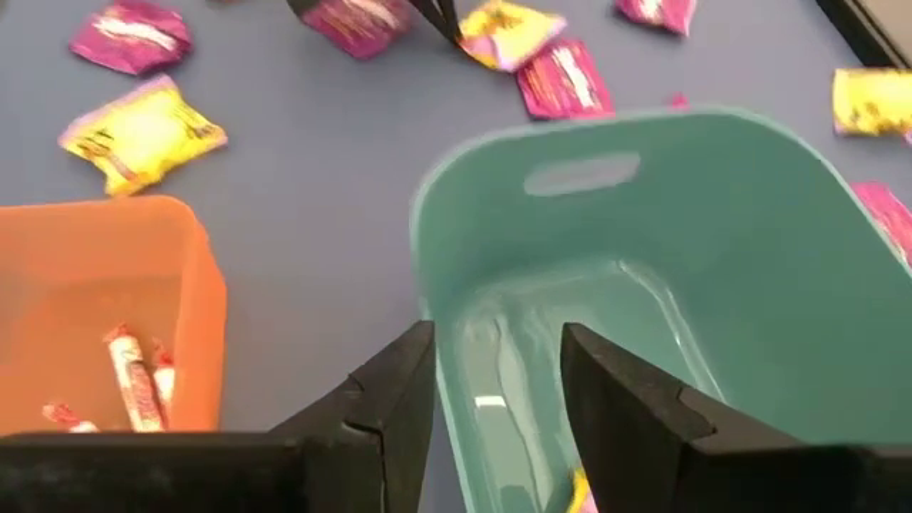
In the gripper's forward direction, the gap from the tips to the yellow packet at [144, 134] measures 20 cm.
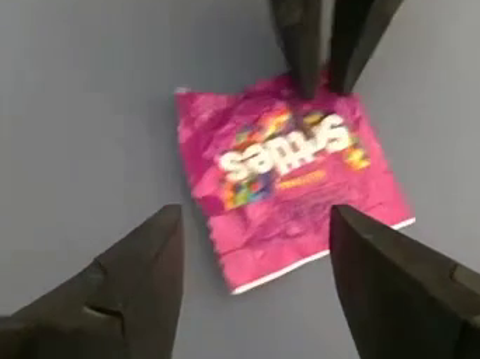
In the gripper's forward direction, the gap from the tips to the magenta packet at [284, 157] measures 6 cm.
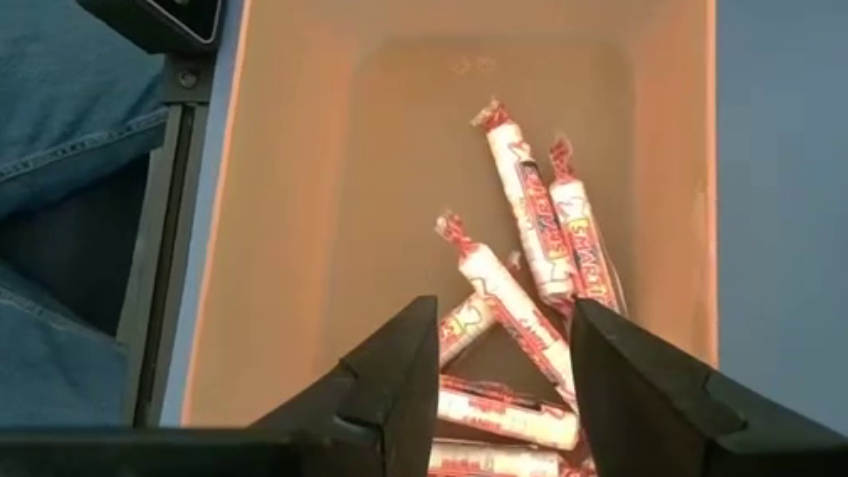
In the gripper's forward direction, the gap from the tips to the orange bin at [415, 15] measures 12 cm.
